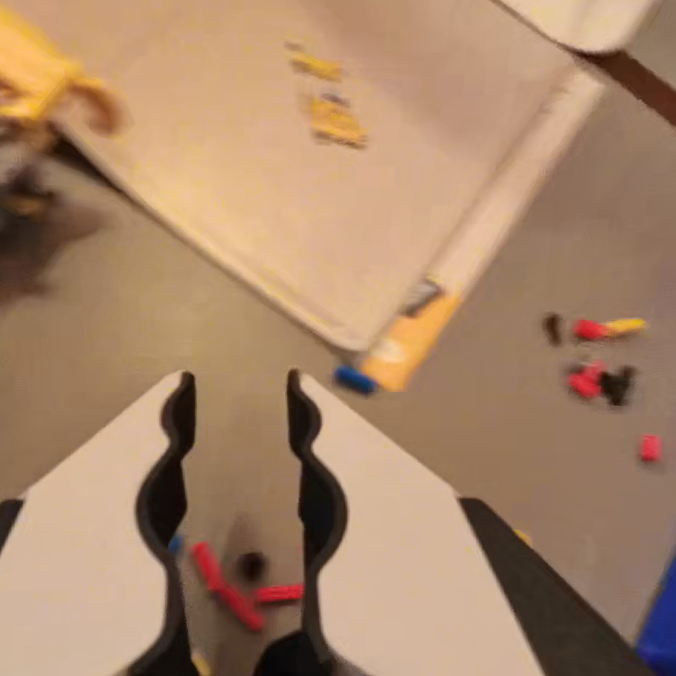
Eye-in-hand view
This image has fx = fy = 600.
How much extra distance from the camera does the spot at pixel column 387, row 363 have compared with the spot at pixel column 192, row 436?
8.6 cm

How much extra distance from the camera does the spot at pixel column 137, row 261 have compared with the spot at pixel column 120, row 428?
9.9 cm

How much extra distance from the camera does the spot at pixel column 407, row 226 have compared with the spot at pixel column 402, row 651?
18.0 cm

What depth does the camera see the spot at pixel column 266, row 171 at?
23.6 cm

